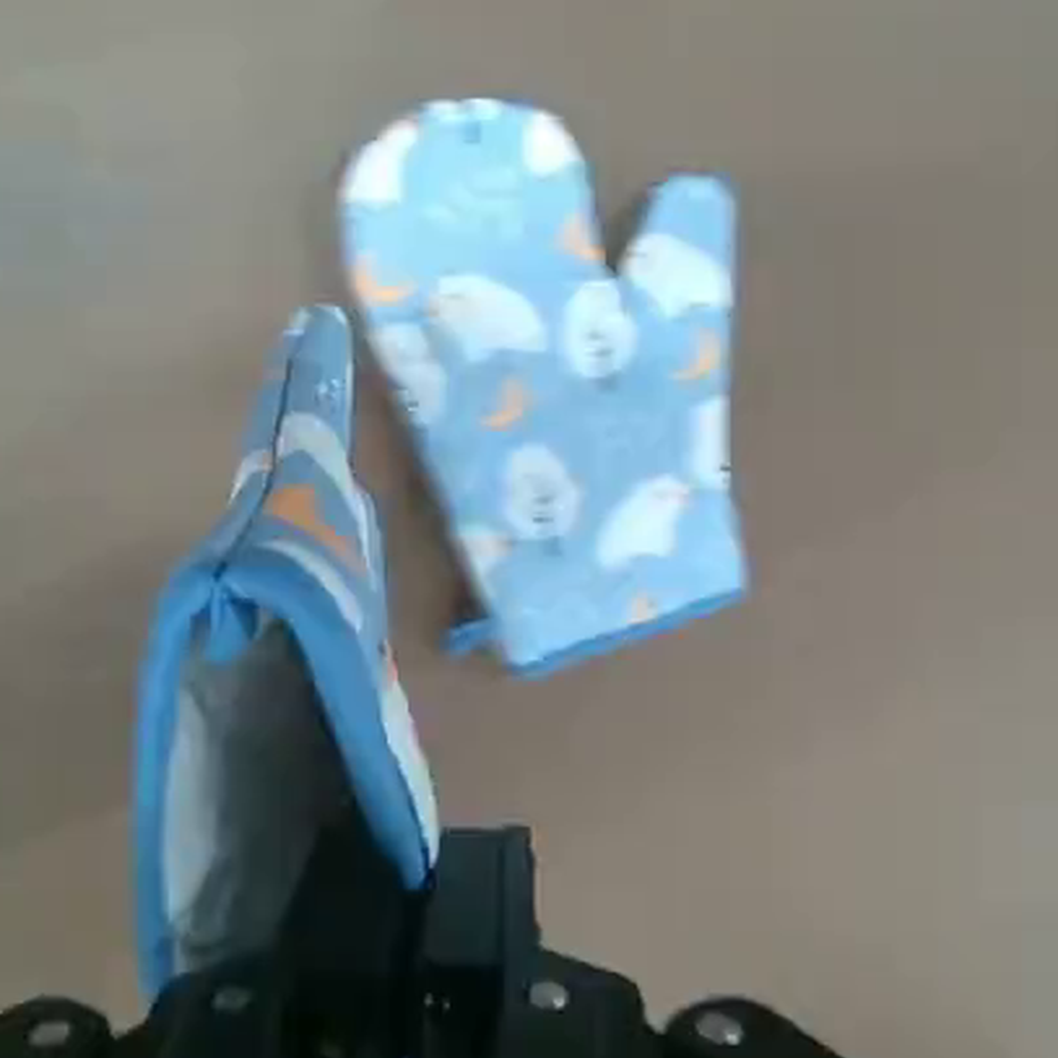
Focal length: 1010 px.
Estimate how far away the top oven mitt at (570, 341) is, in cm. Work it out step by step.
Actual span ≈ 25.5 cm
Edges: (503, 104), (652, 630)
Span in the image = √((652 − 503)² + (630 − 104)²) = 547 px
Distance from the camera = focal length × actual span / span in the image = 1010 × 25.5 / 547 = 47.1 cm
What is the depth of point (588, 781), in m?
0.55
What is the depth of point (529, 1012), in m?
0.10
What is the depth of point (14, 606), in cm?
45.5
